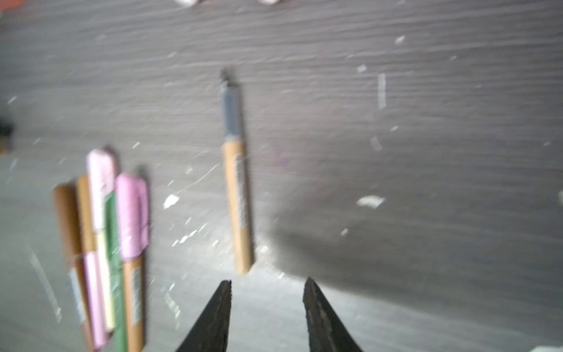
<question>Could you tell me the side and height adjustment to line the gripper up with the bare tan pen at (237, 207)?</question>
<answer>Move 0.7 inches to the left and 0.6 inches up to align with the bare tan pen at (237, 207).</answer>
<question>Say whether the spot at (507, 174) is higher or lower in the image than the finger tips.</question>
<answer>The spot at (507, 174) is higher in the image.</answer>
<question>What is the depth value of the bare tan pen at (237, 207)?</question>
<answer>5.0 inches from the camera.</answer>
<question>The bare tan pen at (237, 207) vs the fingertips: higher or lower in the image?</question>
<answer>The bare tan pen at (237, 207) is higher in the image.</answer>
